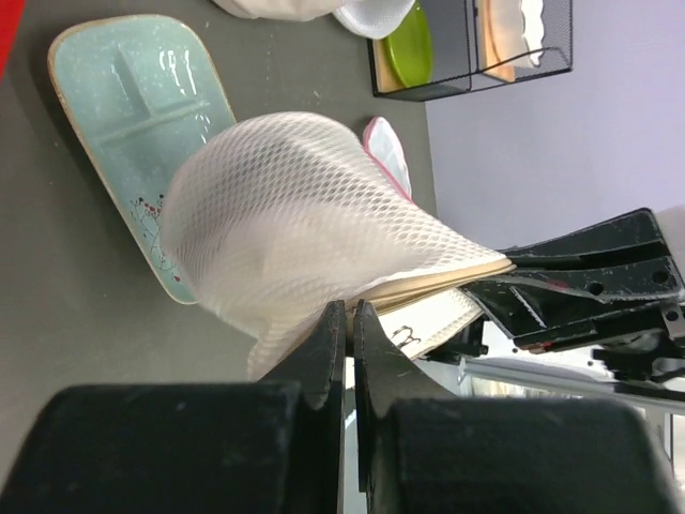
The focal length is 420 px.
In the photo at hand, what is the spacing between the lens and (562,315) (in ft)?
0.850

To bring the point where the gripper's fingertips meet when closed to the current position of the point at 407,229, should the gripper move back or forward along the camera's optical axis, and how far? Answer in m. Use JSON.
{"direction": "forward", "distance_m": 0.036}

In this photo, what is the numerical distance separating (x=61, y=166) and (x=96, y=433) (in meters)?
0.325

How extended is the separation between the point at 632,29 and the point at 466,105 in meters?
0.263

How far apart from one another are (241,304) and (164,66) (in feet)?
0.836

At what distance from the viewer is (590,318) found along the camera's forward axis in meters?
0.251

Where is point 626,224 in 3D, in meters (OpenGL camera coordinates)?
(0.166, 0.020, -0.247)

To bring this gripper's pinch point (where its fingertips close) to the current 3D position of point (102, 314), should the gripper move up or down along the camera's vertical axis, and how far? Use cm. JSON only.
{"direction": "down", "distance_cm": 2.4}

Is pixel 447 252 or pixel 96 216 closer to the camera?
pixel 447 252

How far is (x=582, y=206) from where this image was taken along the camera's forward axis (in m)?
0.718

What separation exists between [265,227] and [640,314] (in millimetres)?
226

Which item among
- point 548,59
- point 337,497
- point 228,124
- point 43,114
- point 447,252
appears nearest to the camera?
point 337,497

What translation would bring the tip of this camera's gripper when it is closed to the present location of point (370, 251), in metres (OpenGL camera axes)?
(0.009, 0.022, -0.028)

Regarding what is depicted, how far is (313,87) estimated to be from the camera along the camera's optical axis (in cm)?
51.2

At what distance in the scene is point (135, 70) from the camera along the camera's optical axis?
321 millimetres

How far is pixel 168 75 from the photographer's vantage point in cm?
34.3

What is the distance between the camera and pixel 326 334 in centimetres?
10.8

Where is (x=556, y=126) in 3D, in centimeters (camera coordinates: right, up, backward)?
(35.4, 22.3, -70.6)

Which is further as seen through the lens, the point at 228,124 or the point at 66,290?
the point at 228,124

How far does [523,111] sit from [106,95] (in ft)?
2.152

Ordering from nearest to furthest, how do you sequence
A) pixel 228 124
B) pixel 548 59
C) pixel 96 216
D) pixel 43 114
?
pixel 43 114
pixel 96 216
pixel 228 124
pixel 548 59

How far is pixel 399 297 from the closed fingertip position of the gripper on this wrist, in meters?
0.029

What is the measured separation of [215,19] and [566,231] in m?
0.652

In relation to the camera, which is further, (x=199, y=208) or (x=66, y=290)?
(x=66, y=290)

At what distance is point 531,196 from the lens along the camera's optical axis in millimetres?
762

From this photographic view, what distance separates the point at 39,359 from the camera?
0.283 meters

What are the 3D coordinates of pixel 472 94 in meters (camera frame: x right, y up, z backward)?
(0.228, 0.298, -0.761)
